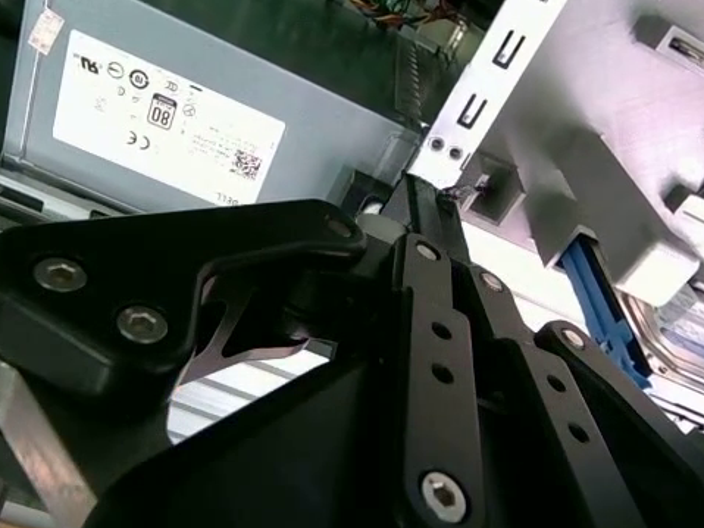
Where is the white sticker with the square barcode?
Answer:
It is on the grey metal box at the upper left.
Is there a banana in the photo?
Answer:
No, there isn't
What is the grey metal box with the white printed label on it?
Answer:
A computer power supply
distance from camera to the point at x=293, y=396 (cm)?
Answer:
8.0 cm, roughly.
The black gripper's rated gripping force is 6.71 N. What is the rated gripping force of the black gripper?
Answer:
The black gripper's rated gripping force is 6.71 N.
